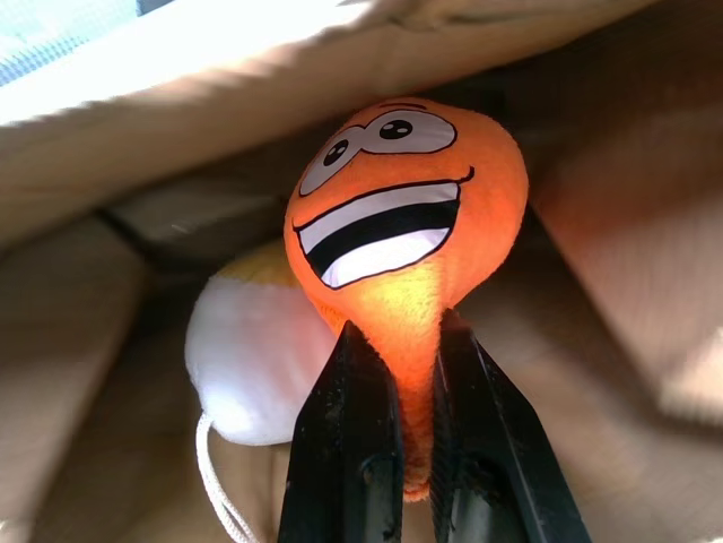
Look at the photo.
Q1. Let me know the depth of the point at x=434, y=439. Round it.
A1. about 3 inches

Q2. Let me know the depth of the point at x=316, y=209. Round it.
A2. about 4 inches

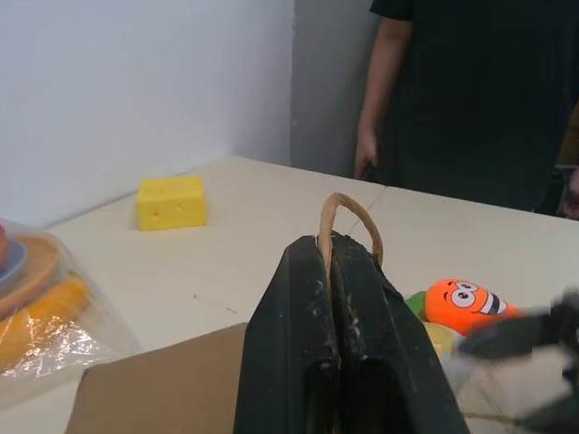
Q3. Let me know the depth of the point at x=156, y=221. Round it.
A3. about 22 inches

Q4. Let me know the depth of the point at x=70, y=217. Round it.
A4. about 23 inches

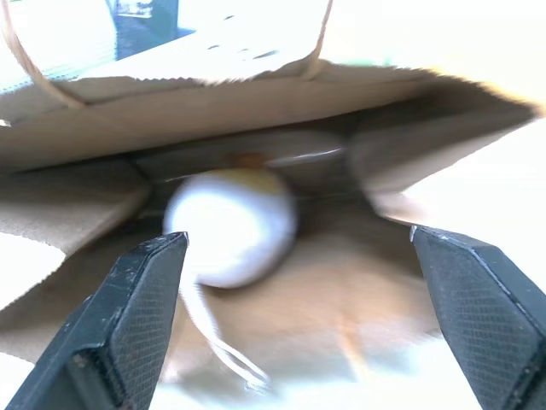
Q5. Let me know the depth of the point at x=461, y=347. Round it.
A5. about 3 inches

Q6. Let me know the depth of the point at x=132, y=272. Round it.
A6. about 3 inches

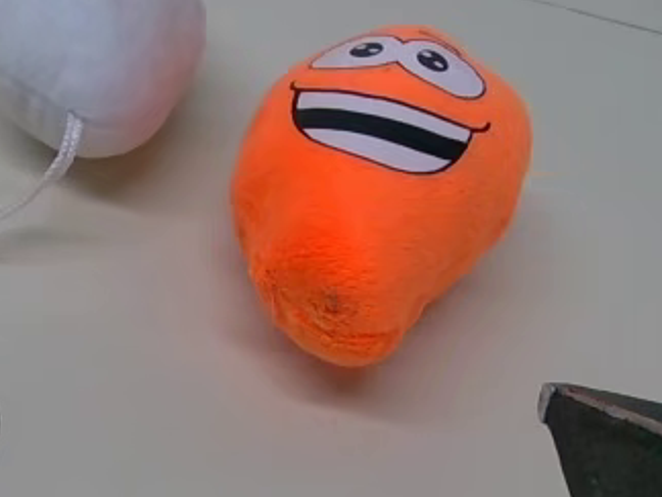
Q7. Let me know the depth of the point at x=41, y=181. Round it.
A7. about 7 inches

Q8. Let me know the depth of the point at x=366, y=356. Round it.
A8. about 6 inches

